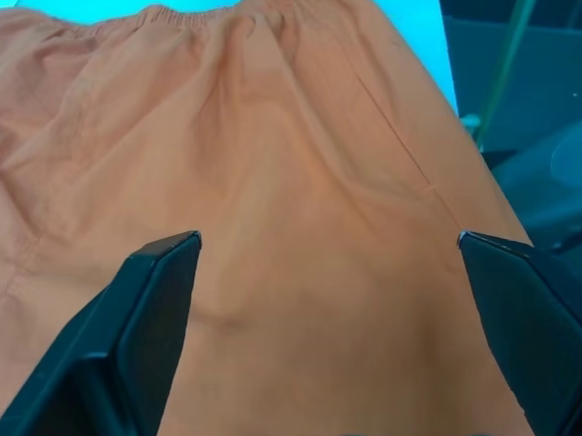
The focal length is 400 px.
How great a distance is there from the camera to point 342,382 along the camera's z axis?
0.152 metres

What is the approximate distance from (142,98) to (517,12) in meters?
0.728

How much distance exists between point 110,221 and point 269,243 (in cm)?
9.3

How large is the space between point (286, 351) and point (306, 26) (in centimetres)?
20.5

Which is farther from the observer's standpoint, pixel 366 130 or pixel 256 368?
pixel 366 130

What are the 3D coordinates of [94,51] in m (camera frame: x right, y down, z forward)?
(-0.141, -0.119, 0.281)

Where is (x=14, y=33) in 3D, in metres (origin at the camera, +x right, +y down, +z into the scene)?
(-0.198, -0.133, 0.282)

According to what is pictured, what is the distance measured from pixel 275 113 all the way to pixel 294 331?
12.4 cm

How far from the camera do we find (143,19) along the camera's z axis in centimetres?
29.0

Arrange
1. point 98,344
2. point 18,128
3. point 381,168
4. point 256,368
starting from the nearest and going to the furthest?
point 98,344, point 256,368, point 381,168, point 18,128

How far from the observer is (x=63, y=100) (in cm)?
26.2

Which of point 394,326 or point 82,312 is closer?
point 82,312

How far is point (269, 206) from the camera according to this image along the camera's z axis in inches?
8.01

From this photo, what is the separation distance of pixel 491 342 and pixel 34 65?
0.314 meters

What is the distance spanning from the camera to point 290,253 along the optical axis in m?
0.189

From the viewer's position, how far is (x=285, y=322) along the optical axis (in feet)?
0.558

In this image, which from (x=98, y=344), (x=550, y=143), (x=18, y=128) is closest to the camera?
(x=98, y=344)

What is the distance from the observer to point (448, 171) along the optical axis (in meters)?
0.191

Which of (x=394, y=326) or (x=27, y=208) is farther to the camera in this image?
(x=27, y=208)

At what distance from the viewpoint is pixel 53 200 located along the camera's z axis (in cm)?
22.8

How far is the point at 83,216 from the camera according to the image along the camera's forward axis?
22.1cm

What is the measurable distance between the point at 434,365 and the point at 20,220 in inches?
8.87

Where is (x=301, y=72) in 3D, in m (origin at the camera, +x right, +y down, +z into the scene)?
(0.006, -0.088, 0.239)
